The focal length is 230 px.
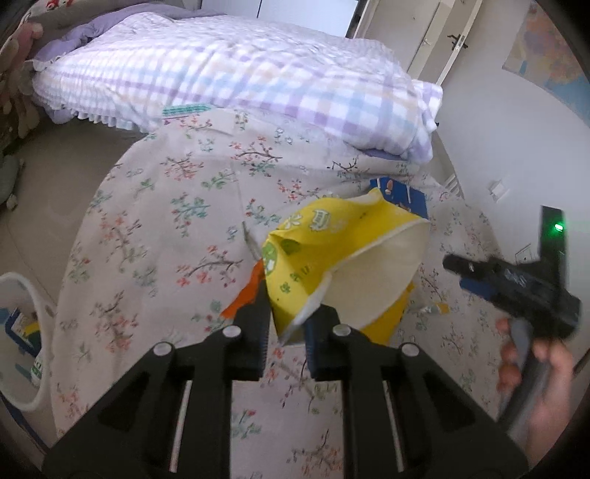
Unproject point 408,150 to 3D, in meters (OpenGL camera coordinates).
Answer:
(0.170, 0.113, -0.270)

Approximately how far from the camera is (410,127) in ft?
0.796

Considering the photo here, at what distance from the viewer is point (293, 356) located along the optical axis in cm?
17.2

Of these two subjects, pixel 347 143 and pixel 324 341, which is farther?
pixel 347 143

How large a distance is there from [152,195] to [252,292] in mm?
163

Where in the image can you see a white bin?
(22, 332)

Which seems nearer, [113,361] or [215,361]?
[215,361]

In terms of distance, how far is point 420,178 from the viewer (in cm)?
35.6

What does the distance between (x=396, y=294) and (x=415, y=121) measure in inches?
9.34

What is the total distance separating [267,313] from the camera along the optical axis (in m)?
0.089

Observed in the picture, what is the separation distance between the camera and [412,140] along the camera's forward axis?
254 millimetres

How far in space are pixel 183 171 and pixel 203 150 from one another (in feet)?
0.120

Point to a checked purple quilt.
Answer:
(240, 74)

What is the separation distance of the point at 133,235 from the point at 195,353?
185mm

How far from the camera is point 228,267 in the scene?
20.0cm

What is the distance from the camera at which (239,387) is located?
0.148 metres

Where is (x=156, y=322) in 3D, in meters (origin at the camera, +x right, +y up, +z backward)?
(-0.109, -0.077, -0.158)

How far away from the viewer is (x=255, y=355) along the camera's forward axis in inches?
2.63

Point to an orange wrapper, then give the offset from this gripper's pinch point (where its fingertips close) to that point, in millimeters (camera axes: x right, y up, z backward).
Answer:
(245, 295), offset (-33, -18, -51)

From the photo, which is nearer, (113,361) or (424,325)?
(113,361)

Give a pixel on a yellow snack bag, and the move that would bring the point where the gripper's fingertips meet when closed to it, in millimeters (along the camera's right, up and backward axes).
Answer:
[332, 258], offset (22, 22, 27)
